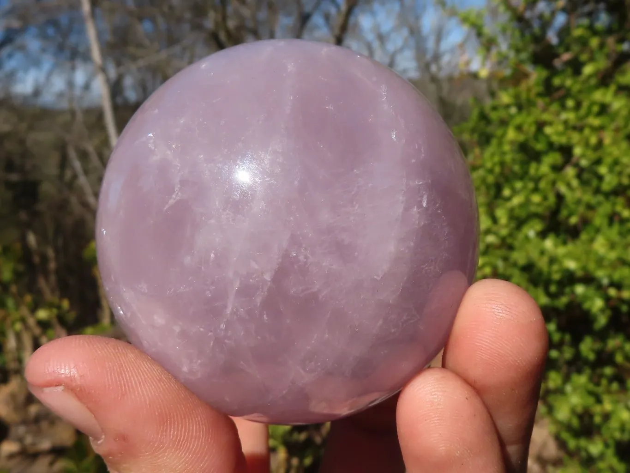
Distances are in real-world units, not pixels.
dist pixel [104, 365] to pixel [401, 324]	2 in
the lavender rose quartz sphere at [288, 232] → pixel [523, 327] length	2 in
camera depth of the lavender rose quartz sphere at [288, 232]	5 in
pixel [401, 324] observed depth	5 in
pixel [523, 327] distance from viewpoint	5 in
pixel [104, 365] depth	5 in
